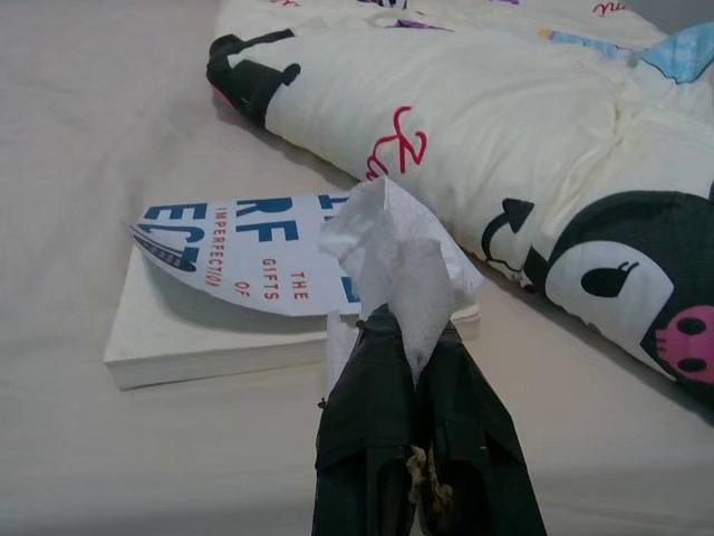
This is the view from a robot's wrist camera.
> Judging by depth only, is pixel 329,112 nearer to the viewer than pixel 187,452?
no
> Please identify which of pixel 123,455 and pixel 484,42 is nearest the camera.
pixel 123,455
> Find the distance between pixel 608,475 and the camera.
22.1 centimeters
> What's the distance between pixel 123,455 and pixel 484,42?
37.3 centimeters
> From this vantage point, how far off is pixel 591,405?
23.4 centimeters
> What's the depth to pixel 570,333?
26.3 centimeters
